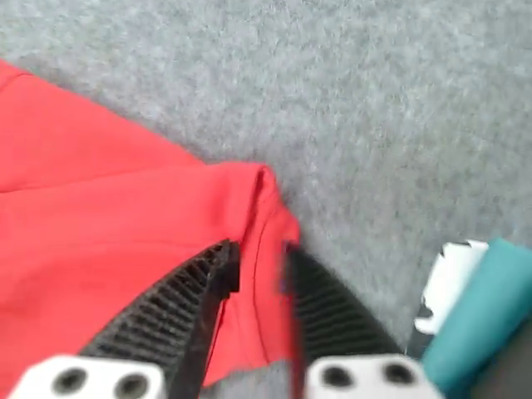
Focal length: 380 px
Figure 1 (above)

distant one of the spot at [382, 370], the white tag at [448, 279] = white tag at [448, 279]
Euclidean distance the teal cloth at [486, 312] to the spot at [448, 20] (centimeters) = 13.6
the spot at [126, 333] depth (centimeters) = 8.7
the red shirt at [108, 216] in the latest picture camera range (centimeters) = 17.6
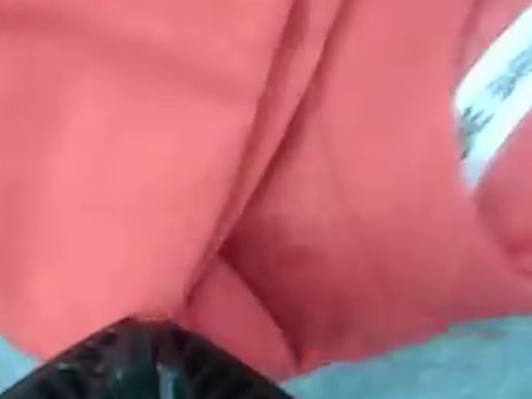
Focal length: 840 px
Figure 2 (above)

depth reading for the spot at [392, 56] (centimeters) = 12.9
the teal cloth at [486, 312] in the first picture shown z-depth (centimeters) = 16.6
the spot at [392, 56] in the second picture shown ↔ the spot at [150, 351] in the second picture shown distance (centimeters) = 5.7
